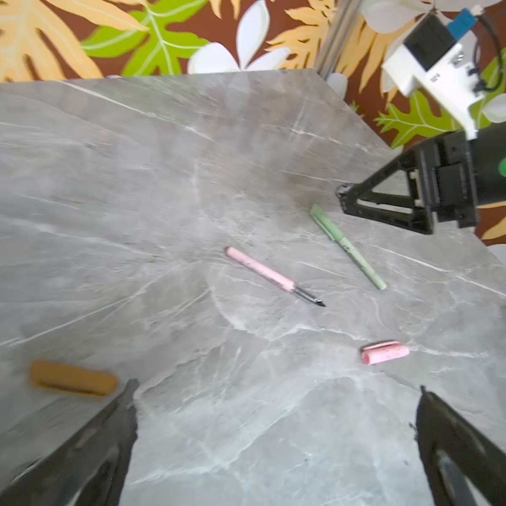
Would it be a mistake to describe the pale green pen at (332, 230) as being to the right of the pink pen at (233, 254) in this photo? no
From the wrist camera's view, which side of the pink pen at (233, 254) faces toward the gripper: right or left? right
